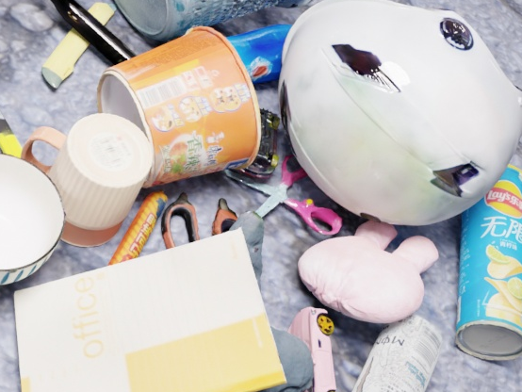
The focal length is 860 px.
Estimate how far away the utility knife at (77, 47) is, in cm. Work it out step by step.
Opposite edges: (108, 3), (47, 84)
Actual span across the line of sight: about 11.1 cm
Apparent span = sqrt((108 - 47)^2 + (84 - 3)^2) = 101 px
Depth = focal length * actual span / apparent span = 860 * 11.1 / 101 = 94.5 cm
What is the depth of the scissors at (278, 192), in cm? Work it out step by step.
Opposite edges: (224, 172), (340, 230)
Actual span across the line of sight: about 13.7 cm
Apparent span = sqrt((340 - 224)^2 + (230 - 172)^2) = 130 px
Depth = focal length * actual span / apparent span = 860 * 13.7 / 130 = 90.6 cm
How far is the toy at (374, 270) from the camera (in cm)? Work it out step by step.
Opposite edges: (299, 258), (423, 300)
Actual span across the line of sight: about 12.9 cm
Apparent span = sqrt((423 - 299)^2 + (300 - 258)^2) = 131 px
Depth = focal length * actual span / apparent span = 860 * 12.9 / 131 = 84.7 cm
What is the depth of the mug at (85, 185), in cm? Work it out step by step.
Opposite edges: (88, 115), (88, 247)
Actual span across the line of sight: about 12.1 cm
Apparent span = 247 - 115 = 132 px
Depth = focal length * actual span / apparent span = 860 * 12.1 / 132 = 78.8 cm
